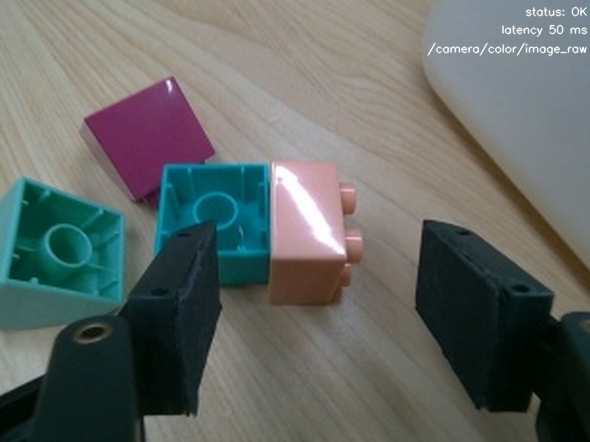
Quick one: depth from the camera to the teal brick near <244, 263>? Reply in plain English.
11.4 centimeters.
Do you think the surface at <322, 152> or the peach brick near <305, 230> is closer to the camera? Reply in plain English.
It's the peach brick near <305, 230>.
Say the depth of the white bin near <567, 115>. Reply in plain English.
Maybe 11.9 centimeters.
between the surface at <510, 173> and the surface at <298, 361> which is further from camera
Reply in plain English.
The surface at <510, 173>, it's more distant.
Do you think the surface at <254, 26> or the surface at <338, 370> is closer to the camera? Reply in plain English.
It looks like the surface at <338, 370> is nearer.
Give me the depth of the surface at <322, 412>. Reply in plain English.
It's about 11.3 centimeters away.
